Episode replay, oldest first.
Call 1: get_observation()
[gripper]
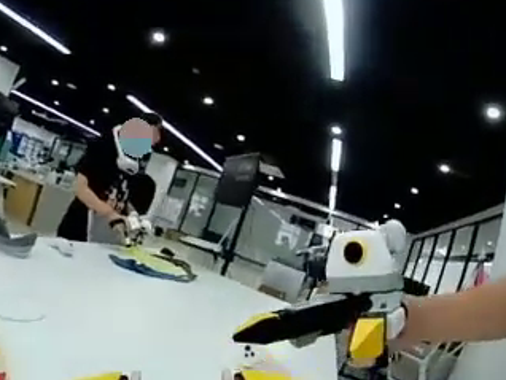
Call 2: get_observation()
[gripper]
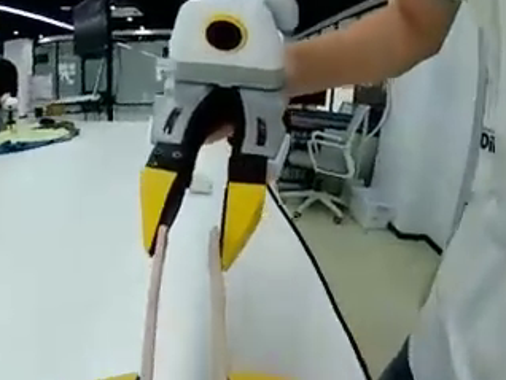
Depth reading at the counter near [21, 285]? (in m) 0.31 m
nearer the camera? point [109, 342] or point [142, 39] point [109, 342]
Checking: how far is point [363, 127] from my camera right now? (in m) 2.78 m
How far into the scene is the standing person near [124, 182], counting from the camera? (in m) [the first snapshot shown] 1.71 m
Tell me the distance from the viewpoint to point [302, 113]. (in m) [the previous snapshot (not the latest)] 4.41 m
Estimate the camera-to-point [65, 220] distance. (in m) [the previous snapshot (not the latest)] 1.54 m
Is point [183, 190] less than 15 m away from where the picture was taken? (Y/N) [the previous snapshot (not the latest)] Y
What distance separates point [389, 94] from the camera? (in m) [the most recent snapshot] 2.66 m
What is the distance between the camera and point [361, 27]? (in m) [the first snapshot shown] 2.43 m
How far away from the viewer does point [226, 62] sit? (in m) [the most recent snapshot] 0.21 m
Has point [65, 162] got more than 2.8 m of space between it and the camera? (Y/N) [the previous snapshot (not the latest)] Y
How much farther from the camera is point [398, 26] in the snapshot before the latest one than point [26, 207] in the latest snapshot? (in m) 1.71 m
